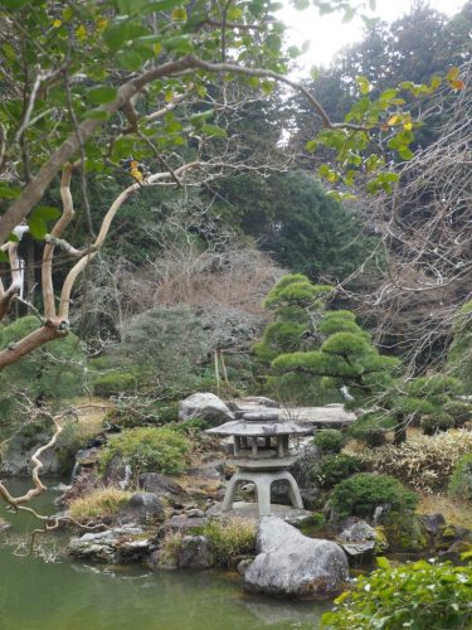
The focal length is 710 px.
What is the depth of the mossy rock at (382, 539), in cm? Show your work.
Edge pixels: (380, 525), (382, 553)
Physical size: about 26.4 cm
Size in pixels = sqrt((382 - 380)^2 + (553 - 525)^2) = 28 px
Depth = focal length * physical size / size in pixels = 710 * 26.4 / 28 = 669.4 cm
